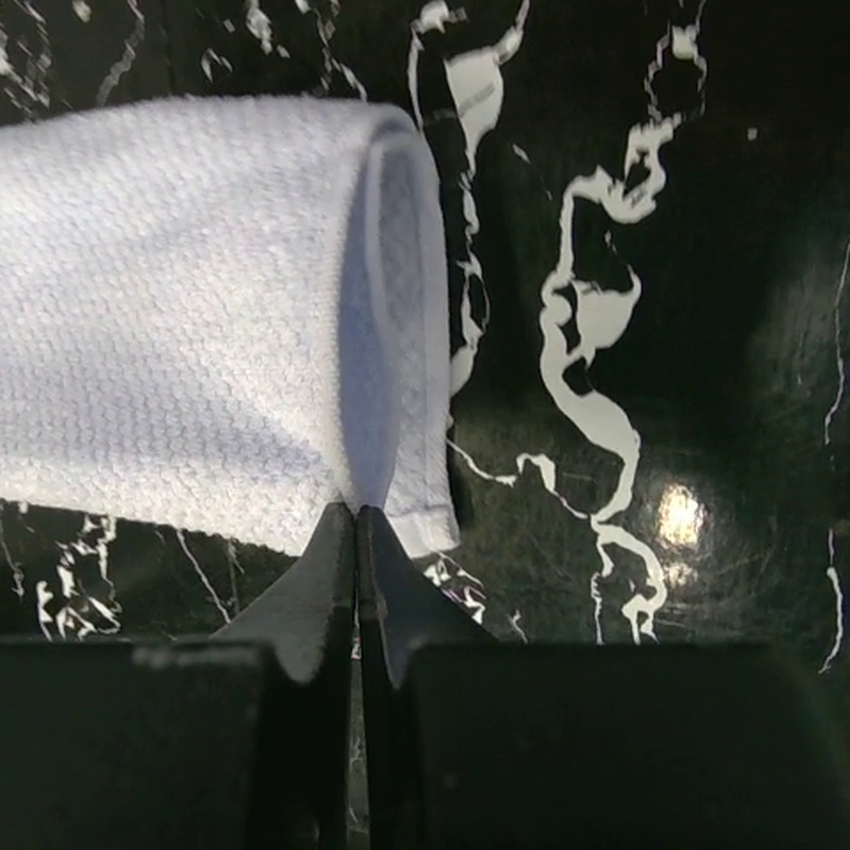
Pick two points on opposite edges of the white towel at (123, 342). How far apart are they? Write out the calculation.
Actual size ~ 10.5 cm
Opposite edges: (123, 108), (123, 516)
Apparent size = 516 - 108 = 408 px
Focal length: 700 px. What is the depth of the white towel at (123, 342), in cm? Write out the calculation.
Depth = focal length * actual size / apparent size = 700 * 10.5 / 408 = 18.0 cm
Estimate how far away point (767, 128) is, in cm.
14.5
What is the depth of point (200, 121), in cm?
16.3
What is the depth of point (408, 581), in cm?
10.0
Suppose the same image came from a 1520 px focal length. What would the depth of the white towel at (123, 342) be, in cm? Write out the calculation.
Depth = focal length * actual size / apparent size = 1520 * 10.5 / 408 = 39.1 cm
